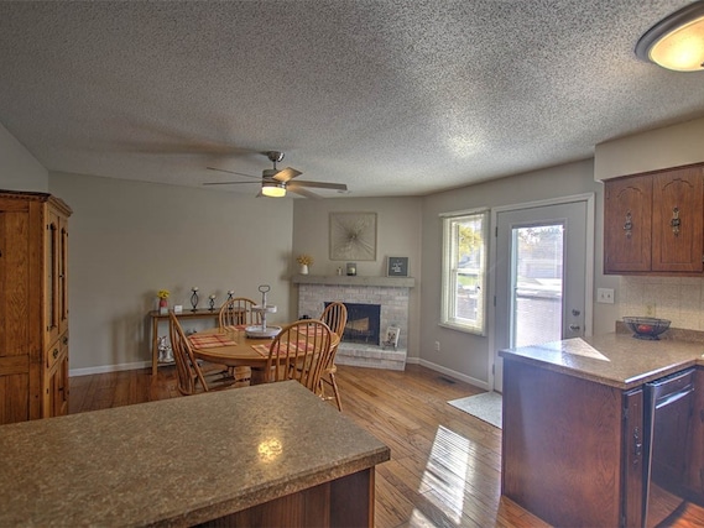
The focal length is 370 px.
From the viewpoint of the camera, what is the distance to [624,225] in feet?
9.11

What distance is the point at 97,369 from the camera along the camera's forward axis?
4187 millimetres

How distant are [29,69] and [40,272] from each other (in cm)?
107

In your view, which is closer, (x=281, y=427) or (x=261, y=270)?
(x=281, y=427)

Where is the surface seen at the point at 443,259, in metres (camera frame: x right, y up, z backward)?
(1.13, 0.06, -4.69)

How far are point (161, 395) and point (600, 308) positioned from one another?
4.06m

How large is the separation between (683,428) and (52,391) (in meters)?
3.81

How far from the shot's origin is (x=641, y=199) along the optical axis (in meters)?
2.69

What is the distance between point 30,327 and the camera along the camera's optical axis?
2012 mm

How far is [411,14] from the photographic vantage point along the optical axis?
1433 millimetres

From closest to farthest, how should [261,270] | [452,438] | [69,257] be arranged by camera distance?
1. [452,438]
2. [69,257]
3. [261,270]

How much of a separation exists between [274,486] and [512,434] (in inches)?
73.3

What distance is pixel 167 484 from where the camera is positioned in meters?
0.75

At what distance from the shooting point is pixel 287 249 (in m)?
5.41

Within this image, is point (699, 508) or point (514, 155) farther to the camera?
point (514, 155)

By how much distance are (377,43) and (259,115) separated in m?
1.08

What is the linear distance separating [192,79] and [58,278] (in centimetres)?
169

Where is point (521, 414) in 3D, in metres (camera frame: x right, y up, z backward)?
(0.97, -0.86, -2.18)

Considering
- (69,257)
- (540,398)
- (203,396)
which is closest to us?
(203,396)

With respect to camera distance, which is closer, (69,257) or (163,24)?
(163,24)

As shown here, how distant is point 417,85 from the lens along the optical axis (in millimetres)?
1996

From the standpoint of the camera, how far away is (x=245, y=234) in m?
5.10

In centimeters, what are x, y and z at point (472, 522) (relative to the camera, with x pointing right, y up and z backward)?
(63, -137, -200)
